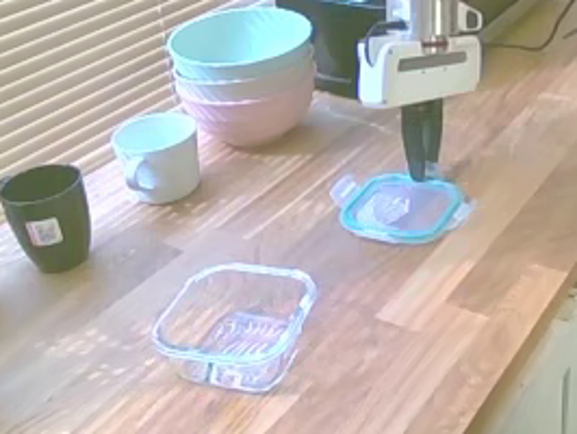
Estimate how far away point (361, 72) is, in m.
0.957
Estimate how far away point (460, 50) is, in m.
1.053
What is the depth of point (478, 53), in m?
1.071
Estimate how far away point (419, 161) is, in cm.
102.5
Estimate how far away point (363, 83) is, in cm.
95.5
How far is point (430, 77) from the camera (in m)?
1.008
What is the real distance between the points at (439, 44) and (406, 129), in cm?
10.9
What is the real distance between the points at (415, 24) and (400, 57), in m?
0.042
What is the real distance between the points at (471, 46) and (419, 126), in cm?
12.9
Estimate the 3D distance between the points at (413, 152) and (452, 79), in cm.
10.3
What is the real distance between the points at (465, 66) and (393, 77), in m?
0.136
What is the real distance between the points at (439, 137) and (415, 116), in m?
0.057
